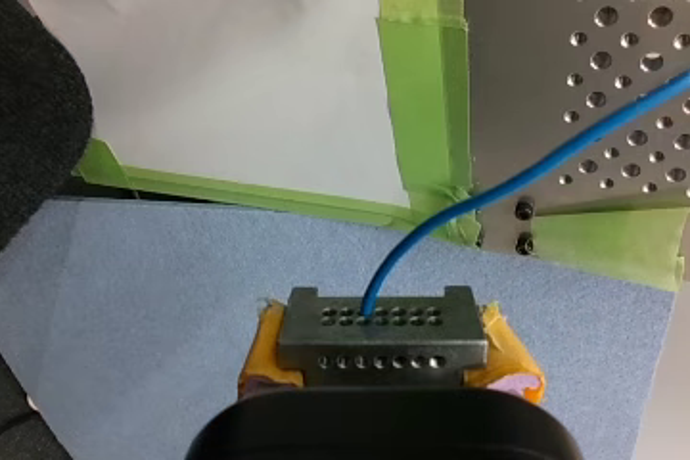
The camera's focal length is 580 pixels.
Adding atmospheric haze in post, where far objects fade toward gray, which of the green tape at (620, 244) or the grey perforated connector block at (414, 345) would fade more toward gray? The green tape.
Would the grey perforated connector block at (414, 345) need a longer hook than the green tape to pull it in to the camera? No.
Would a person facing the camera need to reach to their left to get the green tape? Yes.
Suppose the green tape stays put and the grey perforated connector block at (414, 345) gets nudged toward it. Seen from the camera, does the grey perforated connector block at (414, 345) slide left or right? Right.
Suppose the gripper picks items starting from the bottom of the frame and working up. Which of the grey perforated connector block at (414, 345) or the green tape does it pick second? The green tape.
